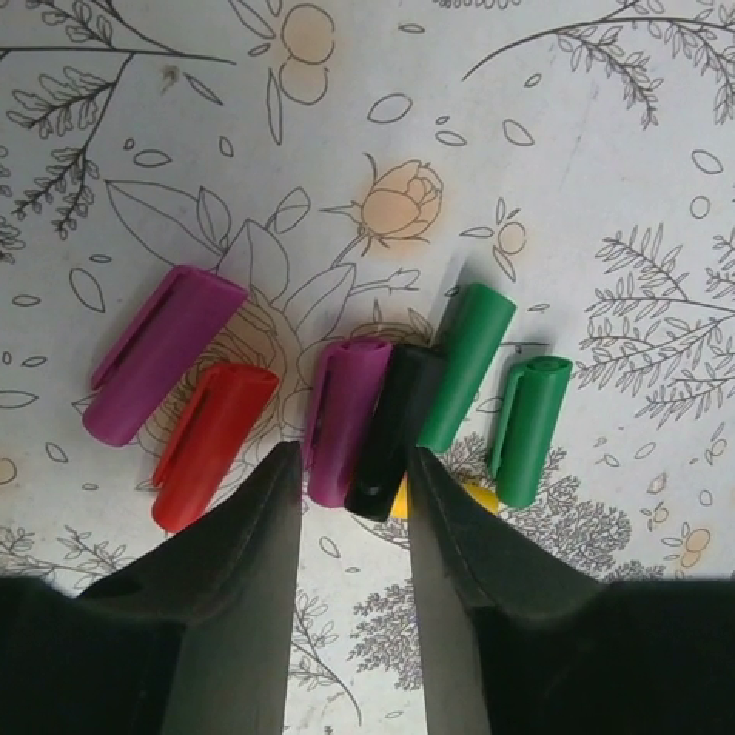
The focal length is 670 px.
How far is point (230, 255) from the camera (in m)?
0.137
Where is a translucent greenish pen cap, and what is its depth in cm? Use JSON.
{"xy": [540, 376], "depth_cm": 16.4}
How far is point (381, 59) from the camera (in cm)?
13.1
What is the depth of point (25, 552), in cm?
14.8
